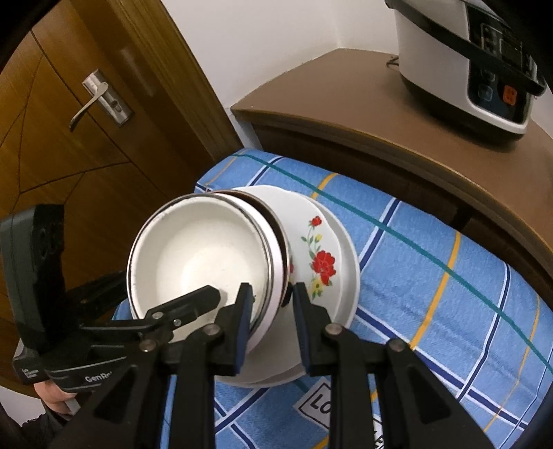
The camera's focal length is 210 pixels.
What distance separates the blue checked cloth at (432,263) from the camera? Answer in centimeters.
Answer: 15.1
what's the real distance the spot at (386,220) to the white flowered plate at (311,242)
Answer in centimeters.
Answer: 8.6
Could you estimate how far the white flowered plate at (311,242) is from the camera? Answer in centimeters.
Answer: 17.0
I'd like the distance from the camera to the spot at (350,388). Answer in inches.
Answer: 1.9
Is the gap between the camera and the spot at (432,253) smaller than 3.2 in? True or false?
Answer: False.
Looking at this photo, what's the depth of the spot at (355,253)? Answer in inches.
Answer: 6.9
